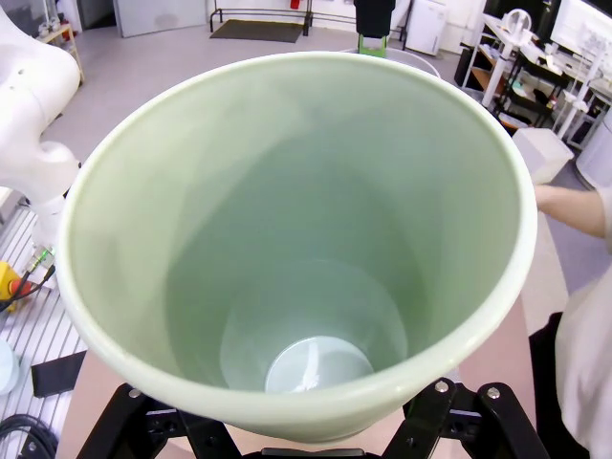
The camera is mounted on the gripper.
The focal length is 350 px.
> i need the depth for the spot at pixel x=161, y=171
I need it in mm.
Maybe 103mm.
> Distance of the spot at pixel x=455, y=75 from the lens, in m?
2.74m, roughly.
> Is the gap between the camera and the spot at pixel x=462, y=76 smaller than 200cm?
nope
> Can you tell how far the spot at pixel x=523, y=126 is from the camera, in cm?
About 220cm.
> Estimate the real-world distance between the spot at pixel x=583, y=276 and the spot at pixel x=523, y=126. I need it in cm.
Roughly 125cm.
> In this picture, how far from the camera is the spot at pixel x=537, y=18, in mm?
Close to 2496mm.
